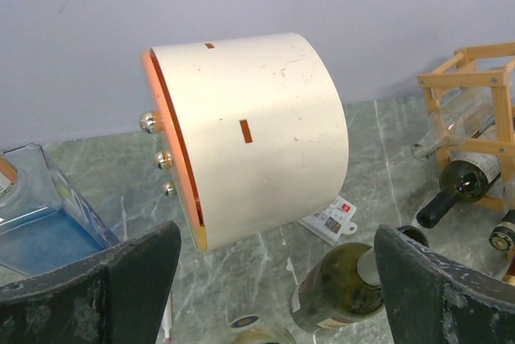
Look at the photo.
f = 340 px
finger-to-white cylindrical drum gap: 19 cm
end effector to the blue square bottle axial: 4 cm
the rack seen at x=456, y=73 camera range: 47 cm
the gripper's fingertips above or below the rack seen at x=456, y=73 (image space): below
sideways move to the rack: right by 24 cm
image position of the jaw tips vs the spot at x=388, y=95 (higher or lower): lower
